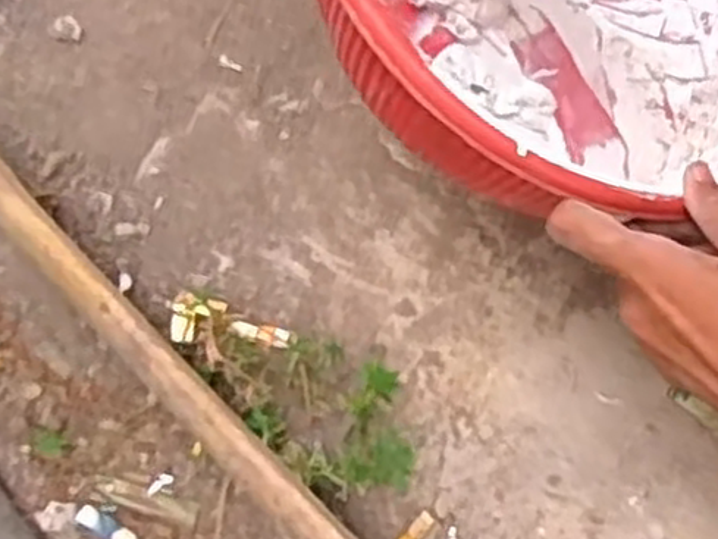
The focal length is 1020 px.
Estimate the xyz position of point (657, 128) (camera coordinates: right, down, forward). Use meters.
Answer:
(0.161, -0.077, 0.533)

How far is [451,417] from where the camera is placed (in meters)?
0.546

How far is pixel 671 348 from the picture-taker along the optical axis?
37.8cm

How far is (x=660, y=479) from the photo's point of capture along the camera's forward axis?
1.698 feet

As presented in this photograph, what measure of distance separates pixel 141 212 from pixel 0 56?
5.09 inches

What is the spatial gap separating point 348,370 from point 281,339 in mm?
39

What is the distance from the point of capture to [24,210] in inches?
21.30

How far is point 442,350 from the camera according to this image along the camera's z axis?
1.809 ft

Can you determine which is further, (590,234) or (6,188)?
(6,188)

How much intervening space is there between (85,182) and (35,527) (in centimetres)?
18.2

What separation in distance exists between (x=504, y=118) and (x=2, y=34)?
30.6cm

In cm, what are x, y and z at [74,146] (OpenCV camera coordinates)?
(-15.0, -6.9, 61.8)

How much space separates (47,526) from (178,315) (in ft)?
0.391

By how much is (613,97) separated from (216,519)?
306 millimetres

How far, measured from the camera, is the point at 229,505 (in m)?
0.567

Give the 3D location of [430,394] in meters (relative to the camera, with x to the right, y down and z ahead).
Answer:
(0.040, 0.066, 0.550)

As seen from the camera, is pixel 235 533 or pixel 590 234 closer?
pixel 590 234

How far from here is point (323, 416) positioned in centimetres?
55.5

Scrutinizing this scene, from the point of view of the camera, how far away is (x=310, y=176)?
1.920 ft

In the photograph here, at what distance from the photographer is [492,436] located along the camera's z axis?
1.768 ft
